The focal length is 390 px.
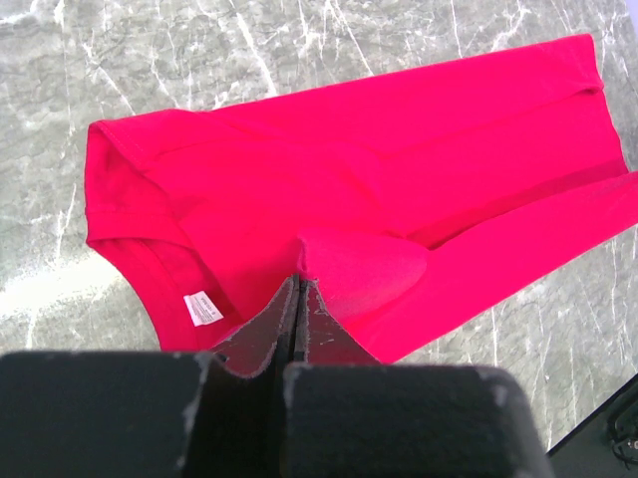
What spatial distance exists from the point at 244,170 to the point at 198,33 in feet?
0.420

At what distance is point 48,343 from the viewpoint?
0.879 ft

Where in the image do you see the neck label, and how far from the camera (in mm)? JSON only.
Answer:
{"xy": [202, 308], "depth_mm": 284}

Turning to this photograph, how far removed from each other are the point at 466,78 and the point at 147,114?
347 mm

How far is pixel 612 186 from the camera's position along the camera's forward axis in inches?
19.83

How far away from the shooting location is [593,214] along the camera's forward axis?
0.485 m

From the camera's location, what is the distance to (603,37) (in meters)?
0.575

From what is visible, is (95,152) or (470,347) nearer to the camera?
(95,152)

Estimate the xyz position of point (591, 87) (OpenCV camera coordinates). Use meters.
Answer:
(0.368, -0.208, 0.518)

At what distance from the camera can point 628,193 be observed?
20.14 inches

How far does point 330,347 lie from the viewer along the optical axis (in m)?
0.083

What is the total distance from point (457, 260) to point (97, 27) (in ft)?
1.235

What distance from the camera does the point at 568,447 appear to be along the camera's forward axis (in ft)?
1.483

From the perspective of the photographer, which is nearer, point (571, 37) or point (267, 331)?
point (267, 331)

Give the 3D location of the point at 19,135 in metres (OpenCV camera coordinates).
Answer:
(-0.212, -0.075, 0.274)

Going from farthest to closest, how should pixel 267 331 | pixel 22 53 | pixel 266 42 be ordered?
pixel 266 42, pixel 22 53, pixel 267 331

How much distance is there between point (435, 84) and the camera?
1.393 ft

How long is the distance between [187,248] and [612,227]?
52.7 cm
